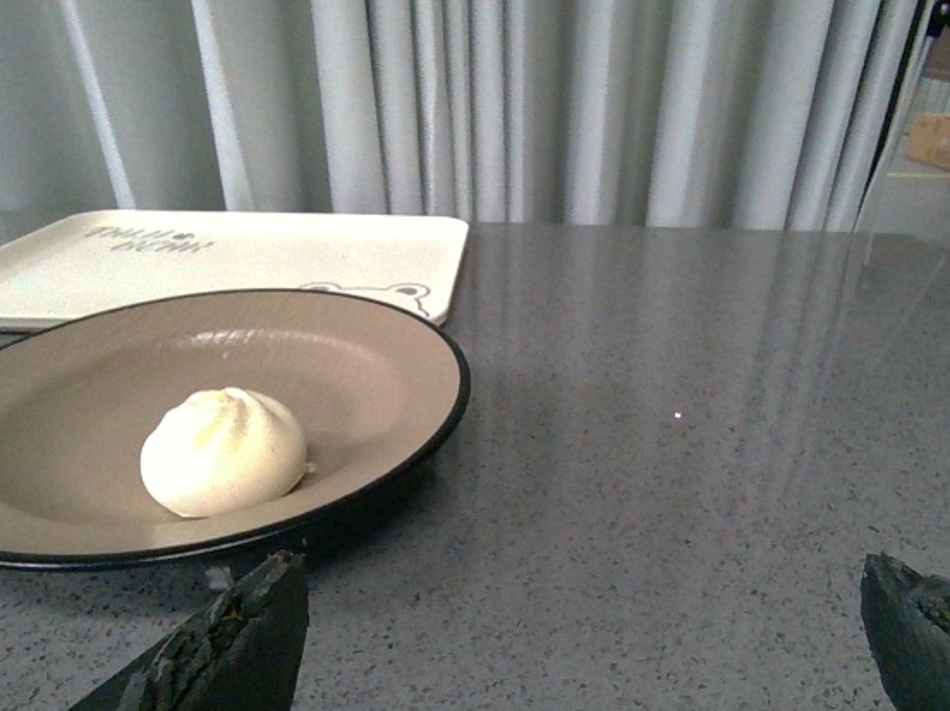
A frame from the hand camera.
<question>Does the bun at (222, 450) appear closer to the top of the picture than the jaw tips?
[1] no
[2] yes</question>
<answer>2</answer>
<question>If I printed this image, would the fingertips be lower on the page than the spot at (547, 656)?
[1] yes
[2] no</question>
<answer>2</answer>
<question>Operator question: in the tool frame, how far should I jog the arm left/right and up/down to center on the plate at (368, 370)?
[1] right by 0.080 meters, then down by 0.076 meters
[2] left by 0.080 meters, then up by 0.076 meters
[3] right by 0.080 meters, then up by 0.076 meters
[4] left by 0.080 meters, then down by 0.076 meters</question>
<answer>4</answer>
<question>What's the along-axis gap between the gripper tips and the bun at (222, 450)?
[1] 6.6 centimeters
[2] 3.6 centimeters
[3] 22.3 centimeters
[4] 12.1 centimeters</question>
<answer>4</answer>
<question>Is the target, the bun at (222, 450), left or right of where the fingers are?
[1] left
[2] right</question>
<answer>1</answer>
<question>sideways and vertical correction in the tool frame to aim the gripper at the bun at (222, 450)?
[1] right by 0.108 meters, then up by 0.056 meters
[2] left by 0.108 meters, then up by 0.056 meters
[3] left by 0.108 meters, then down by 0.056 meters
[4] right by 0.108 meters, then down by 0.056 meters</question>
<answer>3</answer>
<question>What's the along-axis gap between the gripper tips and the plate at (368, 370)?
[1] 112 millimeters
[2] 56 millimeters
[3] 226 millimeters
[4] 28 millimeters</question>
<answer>3</answer>
